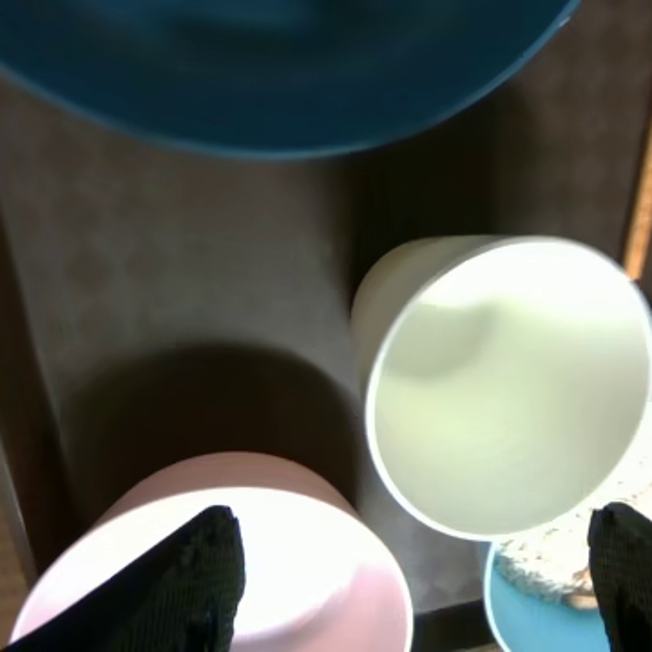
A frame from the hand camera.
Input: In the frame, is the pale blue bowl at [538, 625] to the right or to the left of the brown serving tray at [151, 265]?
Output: right
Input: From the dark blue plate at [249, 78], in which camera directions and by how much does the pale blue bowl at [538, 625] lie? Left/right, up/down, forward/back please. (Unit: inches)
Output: 3.9 right, 7.6 down, 2.7 forward
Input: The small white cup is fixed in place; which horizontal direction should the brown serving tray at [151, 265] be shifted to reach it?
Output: right
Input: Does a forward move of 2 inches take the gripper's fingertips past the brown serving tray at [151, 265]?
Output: Nope.
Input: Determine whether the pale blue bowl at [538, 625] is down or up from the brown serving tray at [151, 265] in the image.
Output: down
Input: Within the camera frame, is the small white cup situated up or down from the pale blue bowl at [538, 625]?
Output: up
